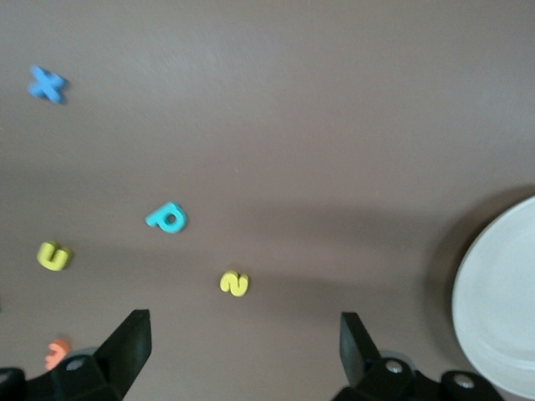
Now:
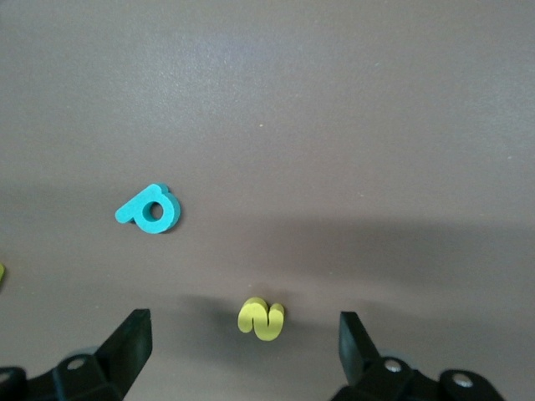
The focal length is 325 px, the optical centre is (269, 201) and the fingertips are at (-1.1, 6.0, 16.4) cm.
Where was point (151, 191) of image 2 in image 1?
[168, 207]
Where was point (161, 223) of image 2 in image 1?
[175, 226]
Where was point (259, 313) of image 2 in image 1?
[233, 280]
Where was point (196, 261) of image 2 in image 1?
[195, 248]
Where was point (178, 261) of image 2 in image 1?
[185, 249]
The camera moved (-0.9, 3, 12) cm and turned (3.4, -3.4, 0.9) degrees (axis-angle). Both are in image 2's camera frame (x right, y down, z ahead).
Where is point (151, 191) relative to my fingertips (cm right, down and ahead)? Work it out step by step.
Same point in image 1: (168, 207)
Lens distortion: small
Corrected for the turn = (168, 207) rotated by (-3.4, 3.4, -0.9) degrees = (189, 228)
Shift in x = 189 - 151 = 38 px
Pixels from centre = 189 - 269 = -80 px
Depth = (focal length * move right - pixels from centre * move ahead) / shift = (325 * (-0.9) - (-80) * 12) / 38 = (-292.5 - (-960)) / 38 = 667.5 / 38 = 17.6 cm
Right of the camera = (x - centre x) * depth / focal length = (151 - 269) * 17.6 / 325 = -6.4 cm
Down from the camera = (y - centre y) * depth / focal length = (191 - 201) * 17.6 / 325 = -0.5 cm
From the fingertips = (right, down, depth) - fingertips = (-6.4, -0.5, 17.6) - (-1.1, 6.0, 16.4) = (-5.3, -6.5, 1.2) cm
Is that point where the fingertips would close? no
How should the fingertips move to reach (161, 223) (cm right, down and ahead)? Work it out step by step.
Same point in image 1: (175, 226)
Lens distortion: small
Corrected for the turn = (175, 226) rotated by (-3.4, 3.4, -0.9) degrees = (196, 246)
Shift in x = 196 - 161 = 35 px
Pixels from centre = 196 - 269 = -73 px
Depth = (focal length * move right - pixels from centre * move ahead) / shift = (325 * (-0.9) - (-73) * 12) / 35 = (-292.5 - (-876)) / 35 = 583.5 / 35 = 16.7 cm
Right of the camera = (x - centre x) * depth / focal length = (161 - 269) * 16.7 / 325 = -5.5 cm
Down from the camera = (y - centre y) * depth / focal length = (223 - 201) * 16.7 / 325 = 1.1 cm
From the fingertips = (right, down, depth) - fingertips = (-5.5, 1.1, 16.7) - (-1.1, 6.0, 16.4) = (-4.4, -4.9, 0.3) cm
Is that point where the fingertips would close? no
